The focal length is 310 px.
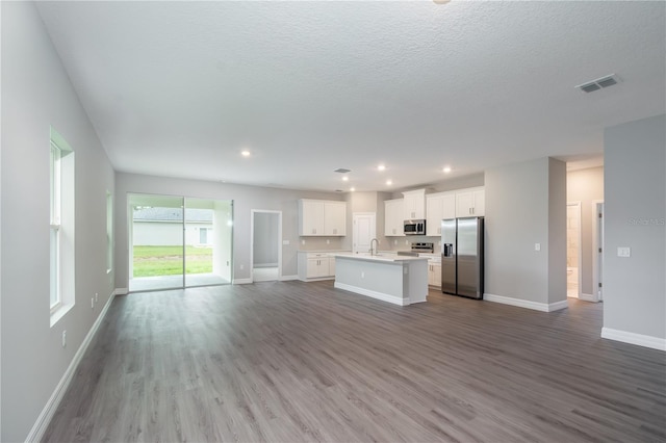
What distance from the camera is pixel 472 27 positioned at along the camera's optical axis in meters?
2.08

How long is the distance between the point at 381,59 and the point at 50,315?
327 centimetres

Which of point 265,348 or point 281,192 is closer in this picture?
point 265,348

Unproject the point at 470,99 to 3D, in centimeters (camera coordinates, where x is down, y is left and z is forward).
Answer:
(-125, -141, 316)

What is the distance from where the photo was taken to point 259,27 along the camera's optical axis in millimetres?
2102

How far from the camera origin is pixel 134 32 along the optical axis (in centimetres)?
215

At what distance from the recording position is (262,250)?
12.4 metres

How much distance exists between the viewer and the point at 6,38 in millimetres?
1564

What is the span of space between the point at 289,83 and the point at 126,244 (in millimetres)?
6069

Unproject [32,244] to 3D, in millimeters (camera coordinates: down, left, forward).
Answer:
(148, 1897, 1952)

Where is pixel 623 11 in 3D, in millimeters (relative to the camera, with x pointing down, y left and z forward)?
(-1329, -1844, 1958)

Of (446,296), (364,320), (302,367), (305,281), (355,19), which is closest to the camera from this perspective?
(355,19)

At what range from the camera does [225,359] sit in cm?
331

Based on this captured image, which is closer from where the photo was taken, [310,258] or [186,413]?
[186,413]

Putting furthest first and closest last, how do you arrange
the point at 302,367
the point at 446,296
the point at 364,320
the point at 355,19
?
the point at 446,296 → the point at 364,320 → the point at 302,367 → the point at 355,19

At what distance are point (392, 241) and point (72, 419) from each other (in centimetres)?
844

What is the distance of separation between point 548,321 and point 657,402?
246cm

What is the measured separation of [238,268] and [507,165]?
22.4 ft

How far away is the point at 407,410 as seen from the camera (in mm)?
2354

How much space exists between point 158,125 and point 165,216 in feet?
18.0

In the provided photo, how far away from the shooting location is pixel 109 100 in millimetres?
3266

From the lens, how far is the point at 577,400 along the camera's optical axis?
2.48 m
